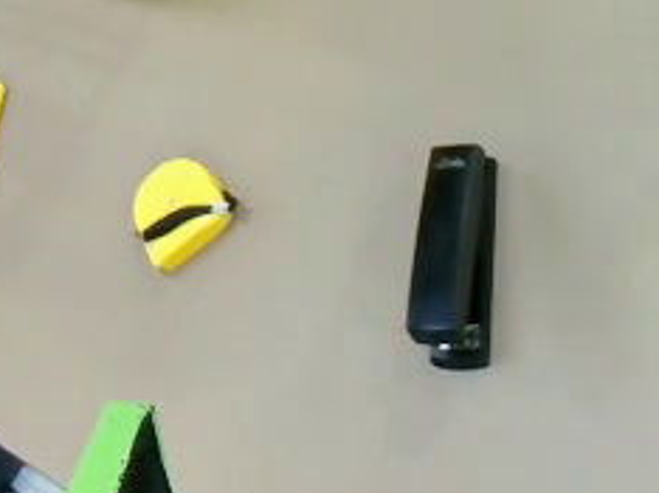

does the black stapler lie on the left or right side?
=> Right
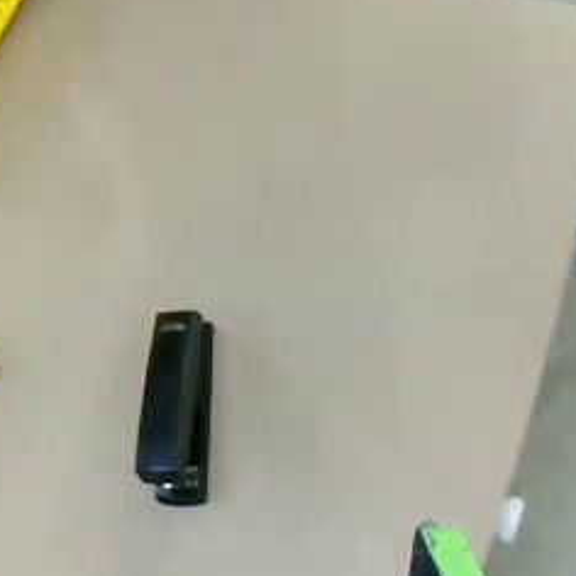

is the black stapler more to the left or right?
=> Left
